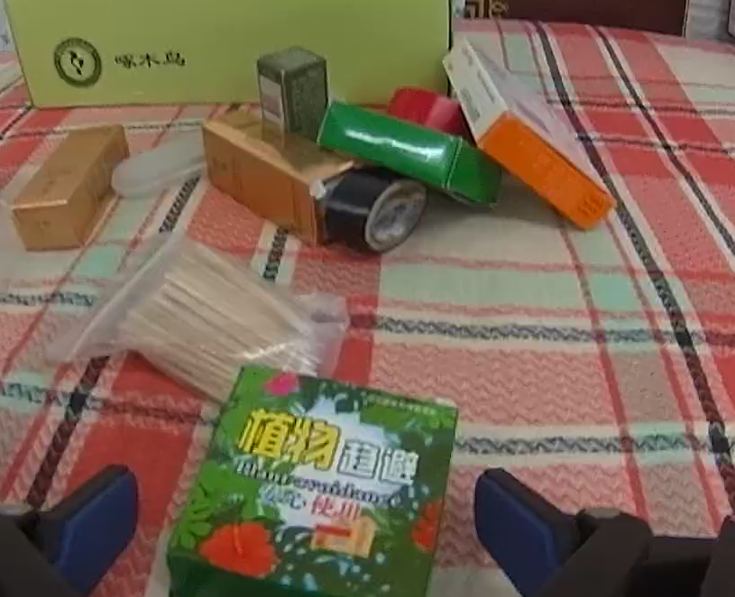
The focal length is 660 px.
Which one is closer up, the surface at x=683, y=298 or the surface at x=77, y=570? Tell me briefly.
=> That would be the surface at x=77, y=570.
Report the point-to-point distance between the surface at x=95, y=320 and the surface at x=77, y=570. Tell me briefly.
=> Roughly 0.142 m in a straight line.
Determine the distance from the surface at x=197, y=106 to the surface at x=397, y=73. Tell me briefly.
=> Roughly 0.124 m.
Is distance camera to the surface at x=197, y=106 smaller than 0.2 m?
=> No
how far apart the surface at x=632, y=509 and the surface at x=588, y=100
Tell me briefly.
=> ~0.297 m
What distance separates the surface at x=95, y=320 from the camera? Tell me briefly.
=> Maybe 0.223 m.
